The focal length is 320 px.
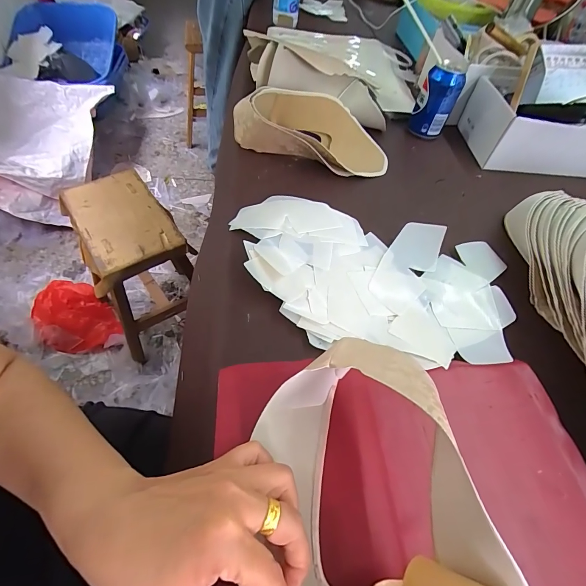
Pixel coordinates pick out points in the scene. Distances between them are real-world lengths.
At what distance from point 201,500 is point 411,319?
0.878 feet

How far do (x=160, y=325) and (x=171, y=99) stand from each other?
1.548 m

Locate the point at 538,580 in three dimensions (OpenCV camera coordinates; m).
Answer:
(0.167, 0.195, 0.218)

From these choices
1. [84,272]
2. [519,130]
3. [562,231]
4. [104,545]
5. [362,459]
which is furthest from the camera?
[84,272]

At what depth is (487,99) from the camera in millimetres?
588

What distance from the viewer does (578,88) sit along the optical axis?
58.0 centimetres

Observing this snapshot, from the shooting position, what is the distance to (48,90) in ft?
4.820

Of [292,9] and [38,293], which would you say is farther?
[38,293]

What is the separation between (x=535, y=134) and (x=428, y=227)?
290 millimetres

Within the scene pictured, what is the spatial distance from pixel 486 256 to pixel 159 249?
24.77 inches

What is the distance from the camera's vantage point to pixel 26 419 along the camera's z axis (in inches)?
9.42

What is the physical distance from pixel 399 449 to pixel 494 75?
2.282ft

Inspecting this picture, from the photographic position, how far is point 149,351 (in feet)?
3.411

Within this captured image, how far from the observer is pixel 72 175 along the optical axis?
4.007 ft

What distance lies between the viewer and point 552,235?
0.381 metres

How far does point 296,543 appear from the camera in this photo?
0.189m

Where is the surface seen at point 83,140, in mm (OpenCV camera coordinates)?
(-821, -595, 1260)

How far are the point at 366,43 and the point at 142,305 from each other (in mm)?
1070

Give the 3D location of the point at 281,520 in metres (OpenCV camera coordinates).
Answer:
(-0.007, 0.134, 0.190)

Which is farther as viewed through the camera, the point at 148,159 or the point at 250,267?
the point at 148,159

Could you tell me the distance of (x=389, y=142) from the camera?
1.998ft

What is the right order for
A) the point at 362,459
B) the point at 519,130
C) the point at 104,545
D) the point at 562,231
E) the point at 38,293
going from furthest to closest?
1. the point at 38,293
2. the point at 519,130
3. the point at 562,231
4. the point at 362,459
5. the point at 104,545

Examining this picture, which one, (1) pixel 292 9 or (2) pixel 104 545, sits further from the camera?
(1) pixel 292 9
